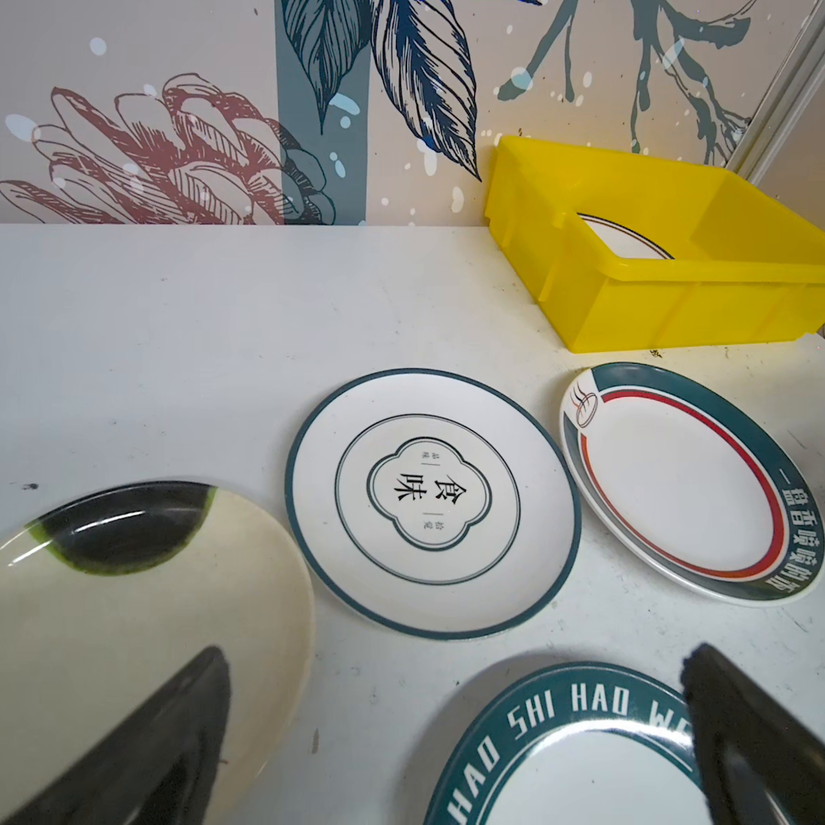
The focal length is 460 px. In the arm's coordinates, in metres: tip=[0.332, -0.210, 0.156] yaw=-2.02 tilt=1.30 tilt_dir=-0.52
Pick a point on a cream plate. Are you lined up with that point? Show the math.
Cream plate: pixel (152, 571)
Spot straight below the gripper: (368, 806)
Gap right in the image ≈ -0.117 m
Gap up in the image ≈ 0.081 m
Image right, in the arm's axes = (cos(yaw), sin(yaw)) = (cos(-2.02), sin(-2.02)) = (-0.434, -0.901)
Image up, in the arm's axes = (-sin(yaw), cos(yaw)) = (0.901, -0.434)
Move = gap right * image right + gap up * image up = -0.117 * (-0.434, -0.901) + 0.081 * (0.901, -0.434) = (0.124, 0.070) m
New position = tip + move = (0.332, -0.210) + (0.124, 0.070) = (0.456, -0.140) m
Length of the move = sqrt(0.124^2 + 0.070^2) = 0.142 m
Lined up (within 0.02 m)? 0.142 >= 0.02, so no
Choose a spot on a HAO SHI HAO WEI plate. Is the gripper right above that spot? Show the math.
HAO SHI HAO WEI plate: pixel (578, 751)
Spot straight below the gripper: (368, 806)
Gap right in the image ≈ 0.096 m
Gap up in the image ≈ 0.021 m
Image right, in the arm's axes = (cos(yaw), sin(yaw)) = (cos(-2.02), sin(-2.02)) = (-0.434, -0.901)
Image up, in the arm's axes = (-sin(yaw), cos(yaw)) = (0.901, -0.434)
Move = gap right * image right + gap up * image up = 0.096 * (-0.434, -0.901) + 0.021 * (0.901, -0.434) = (-0.023, -0.096) m
New position = tip + move = (0.332, -0.210) + (-0.023, -0.096) = (0.309, -0.306) m
Length of the move = sqrt((-0.023)^2 + (-0.096)^2) = 0.099 m
Lined up (within 0.02 m)? 0.099 >= 0.02, so no
